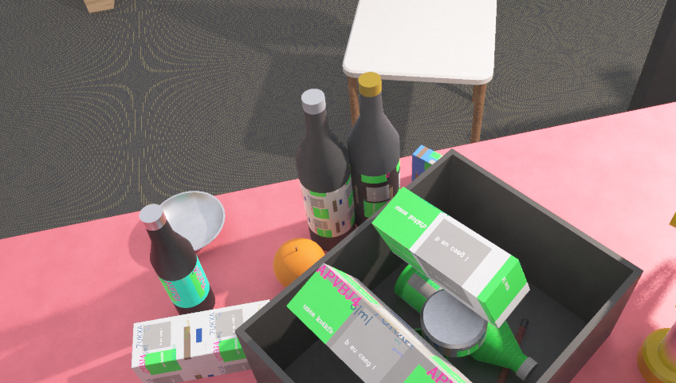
From the lens, the bowl at column 194, row 216 is about 44 inches away.
Seen from the camera, of the bottle at column 324, row 176 and the point at column 654, row 43 the further one is the point at column 654, row 43.
Looking through the camera, the box at column 191, row 345 is about 35 inches away.
The distance from the camera to the point at column 442, row 270 is 30 inches.
From where the picture was taken, the point at column 131, row 174 is about 93 inches away.
